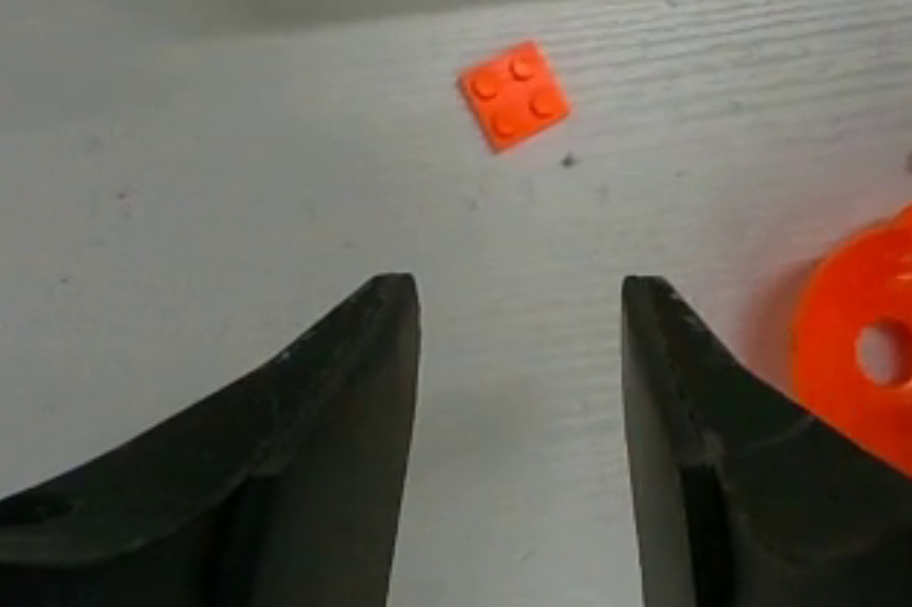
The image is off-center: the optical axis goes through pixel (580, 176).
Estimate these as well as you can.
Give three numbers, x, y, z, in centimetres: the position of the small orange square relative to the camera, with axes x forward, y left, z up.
(21.4, 1.3, 1.6)
